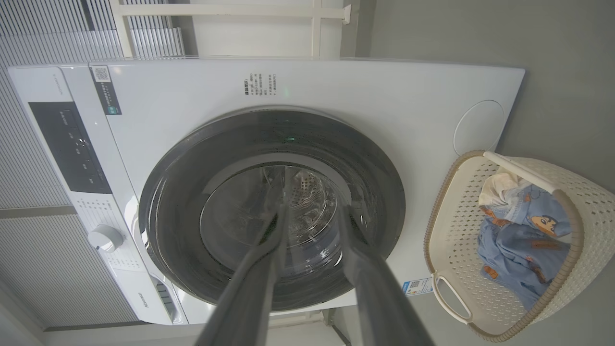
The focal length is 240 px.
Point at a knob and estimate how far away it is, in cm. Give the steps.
Position in the image: (105, 238)
Edge pixels: (95, 228), (116, 249)
Span in the image = √((116 - 95)² + (249 - 228)²) = 30 px
Physical span ≈ 4.8 cm
Distance = focal length · physical span / span in the image = 240 · 4.8 / 30 = 38.4 cm
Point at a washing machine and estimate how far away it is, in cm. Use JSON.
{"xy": [154, 166], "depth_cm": 32.7}
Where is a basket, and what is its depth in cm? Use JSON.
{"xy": [498, 318], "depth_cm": 37.9}
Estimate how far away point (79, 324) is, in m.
1.578
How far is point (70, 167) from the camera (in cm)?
34.1
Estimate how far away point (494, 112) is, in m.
0.410
